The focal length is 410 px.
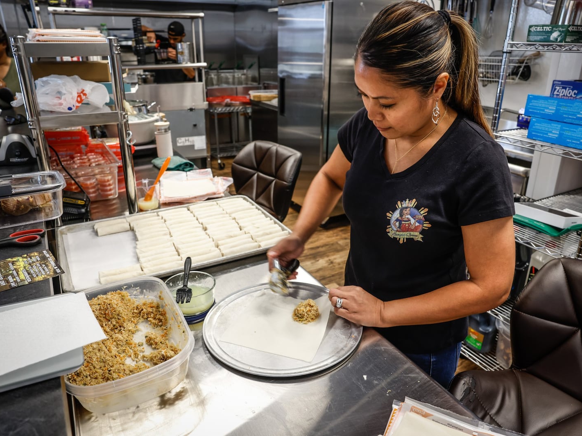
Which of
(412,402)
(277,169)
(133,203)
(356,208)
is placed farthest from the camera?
(277,169)

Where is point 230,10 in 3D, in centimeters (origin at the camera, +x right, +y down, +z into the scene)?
(-87, -300, 597)

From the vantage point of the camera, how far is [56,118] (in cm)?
157

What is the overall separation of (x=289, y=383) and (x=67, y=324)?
435 millimetres

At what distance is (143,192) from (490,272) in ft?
4.85

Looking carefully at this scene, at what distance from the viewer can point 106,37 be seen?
1.62 metres

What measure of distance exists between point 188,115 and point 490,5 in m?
2.97

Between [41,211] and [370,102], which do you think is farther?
[41,211]

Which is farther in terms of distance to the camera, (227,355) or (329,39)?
(329,39)

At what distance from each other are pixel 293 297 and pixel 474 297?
1.48ft

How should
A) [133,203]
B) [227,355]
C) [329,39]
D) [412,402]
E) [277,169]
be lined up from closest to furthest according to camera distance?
1. [412,402]
2. [227,355]
3. [133,203]
4. [277,169]
5. [329,39]

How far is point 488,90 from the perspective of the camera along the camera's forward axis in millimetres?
3178

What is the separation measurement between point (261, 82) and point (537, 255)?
4.81m

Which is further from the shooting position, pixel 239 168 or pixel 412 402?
pixel 239 168

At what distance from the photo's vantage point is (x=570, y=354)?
4.22ft

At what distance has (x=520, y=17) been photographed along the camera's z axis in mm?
2919

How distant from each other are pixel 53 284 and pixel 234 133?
5.18 metres

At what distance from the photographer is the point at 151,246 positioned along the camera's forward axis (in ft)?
4.52

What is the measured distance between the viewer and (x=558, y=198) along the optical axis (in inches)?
87.8

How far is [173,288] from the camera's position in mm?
1114

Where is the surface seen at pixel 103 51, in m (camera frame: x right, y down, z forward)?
(-0.70, -0.63, 1.57)

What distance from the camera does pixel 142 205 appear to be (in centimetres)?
178

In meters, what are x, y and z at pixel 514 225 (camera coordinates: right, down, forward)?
(1.14, 0.04, 2.06)
